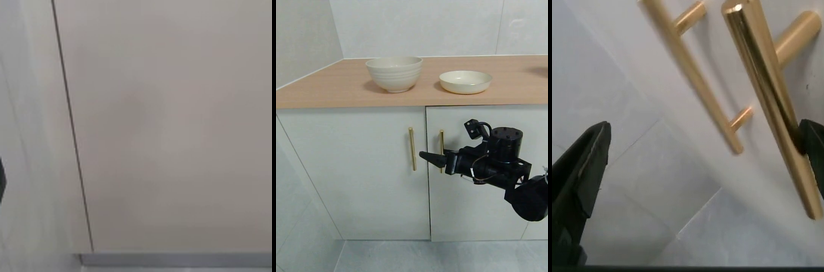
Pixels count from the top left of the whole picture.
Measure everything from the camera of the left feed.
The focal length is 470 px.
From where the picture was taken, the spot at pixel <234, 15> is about 49.1 cm away.
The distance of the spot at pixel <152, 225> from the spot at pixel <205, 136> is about 18.7 cm.
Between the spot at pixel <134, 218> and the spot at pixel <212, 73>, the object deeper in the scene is the spot at pixel <134, 218>.
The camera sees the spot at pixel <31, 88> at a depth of 51.9 cm.
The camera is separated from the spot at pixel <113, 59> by 52.3 cm.
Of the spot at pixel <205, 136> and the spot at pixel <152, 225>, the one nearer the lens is the spot at pixel <205, 136>.
